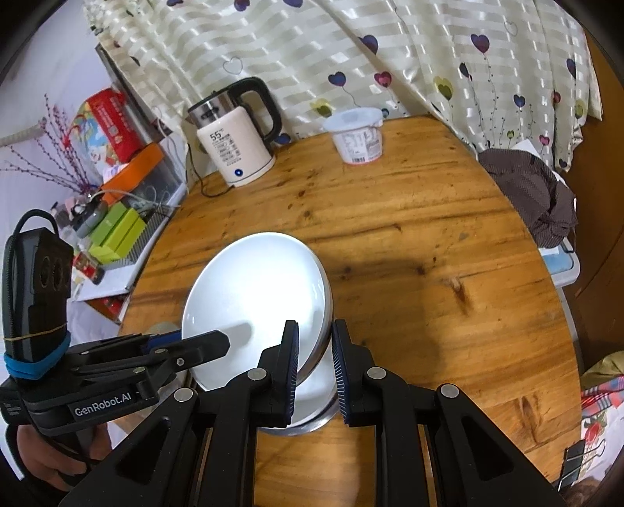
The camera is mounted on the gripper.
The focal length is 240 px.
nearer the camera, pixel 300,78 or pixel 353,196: Pixel 353,196
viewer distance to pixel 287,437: 19.2 cm
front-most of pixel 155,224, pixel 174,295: Pixel 174,295
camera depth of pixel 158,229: 64.1 cm
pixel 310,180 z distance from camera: 44.9 cm
